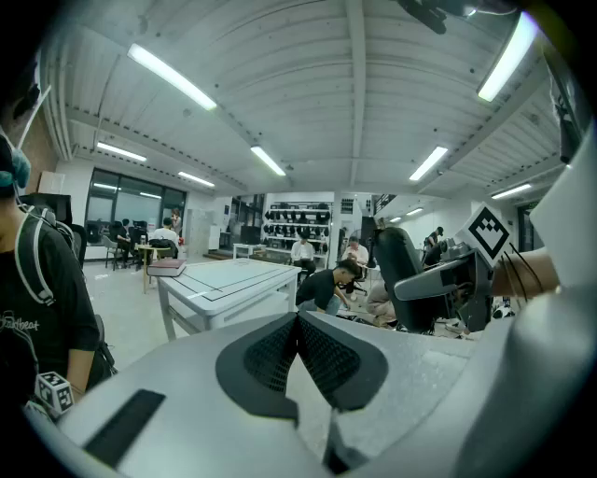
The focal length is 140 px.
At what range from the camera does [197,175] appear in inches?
142.25

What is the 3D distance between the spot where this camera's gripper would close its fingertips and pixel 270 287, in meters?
0.649

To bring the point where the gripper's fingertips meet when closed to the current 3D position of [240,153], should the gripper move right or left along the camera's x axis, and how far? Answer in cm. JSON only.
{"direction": "left", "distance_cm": 135.4}

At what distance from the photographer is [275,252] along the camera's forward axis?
4365 mm

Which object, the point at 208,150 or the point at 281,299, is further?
the point at 208,150

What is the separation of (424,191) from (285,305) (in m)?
5.096

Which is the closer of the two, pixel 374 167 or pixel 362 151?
pixel 362 151

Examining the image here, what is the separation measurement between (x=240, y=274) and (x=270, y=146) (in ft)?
9.242

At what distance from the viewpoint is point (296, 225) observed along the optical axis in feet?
13.093

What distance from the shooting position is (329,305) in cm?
130.8

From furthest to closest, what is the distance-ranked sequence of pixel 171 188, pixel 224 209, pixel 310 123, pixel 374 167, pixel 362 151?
1. pixel 224 209
2. pixel 171 188
3. pixel 374 167
4. pixel 362 151
5. pixel 310 123

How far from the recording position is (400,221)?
5.383m

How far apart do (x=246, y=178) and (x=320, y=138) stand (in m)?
2.982

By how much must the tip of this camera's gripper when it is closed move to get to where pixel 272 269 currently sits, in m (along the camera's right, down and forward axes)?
(-0.188, 0.162, 0.885)

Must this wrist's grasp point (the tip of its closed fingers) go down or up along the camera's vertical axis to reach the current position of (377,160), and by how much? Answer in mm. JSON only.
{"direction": "up", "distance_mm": 1789}

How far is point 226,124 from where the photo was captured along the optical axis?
5.637 feet

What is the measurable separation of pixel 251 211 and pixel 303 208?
8.016 feet

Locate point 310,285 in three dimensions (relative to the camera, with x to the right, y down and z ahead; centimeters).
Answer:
(12.9, 47.7, 142.5)

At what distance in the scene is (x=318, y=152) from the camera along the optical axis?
106.56 inches

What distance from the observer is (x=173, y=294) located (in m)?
0.431

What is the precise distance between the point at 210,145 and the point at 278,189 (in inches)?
106.66

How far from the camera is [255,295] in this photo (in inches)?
23.53

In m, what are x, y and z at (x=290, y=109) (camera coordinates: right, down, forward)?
(-0.105, -1.904, 1.621)

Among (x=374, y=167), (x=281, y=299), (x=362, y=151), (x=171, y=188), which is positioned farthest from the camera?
(x=171, y=188)

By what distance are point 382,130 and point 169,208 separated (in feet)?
21.035

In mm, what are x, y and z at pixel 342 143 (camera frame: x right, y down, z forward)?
(852, -1828, 2292)
